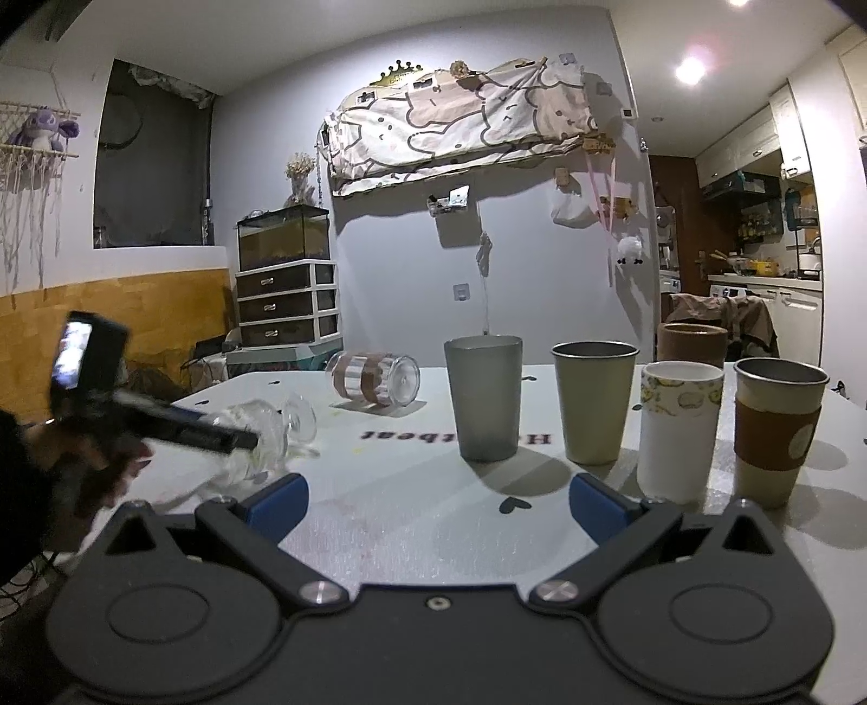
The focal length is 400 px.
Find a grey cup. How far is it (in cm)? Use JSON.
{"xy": [483, 365], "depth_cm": 36.0}
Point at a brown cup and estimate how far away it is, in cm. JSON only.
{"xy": [678, 341], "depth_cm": 32.4}
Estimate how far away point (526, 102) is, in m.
1.132
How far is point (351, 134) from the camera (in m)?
1.299
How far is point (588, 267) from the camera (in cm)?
125.1
